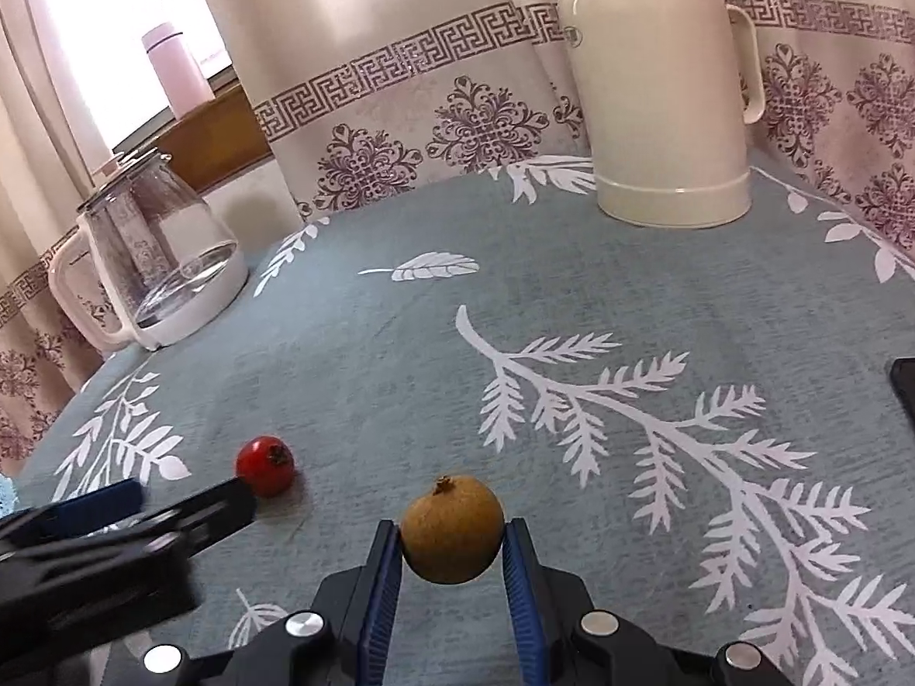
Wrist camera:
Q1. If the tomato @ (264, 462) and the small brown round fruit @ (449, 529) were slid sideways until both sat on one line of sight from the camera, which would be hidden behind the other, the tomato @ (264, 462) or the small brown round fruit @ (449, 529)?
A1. the tomato

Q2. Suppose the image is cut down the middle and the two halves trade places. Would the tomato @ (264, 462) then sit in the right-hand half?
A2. yes

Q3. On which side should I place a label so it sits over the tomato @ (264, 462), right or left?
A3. left

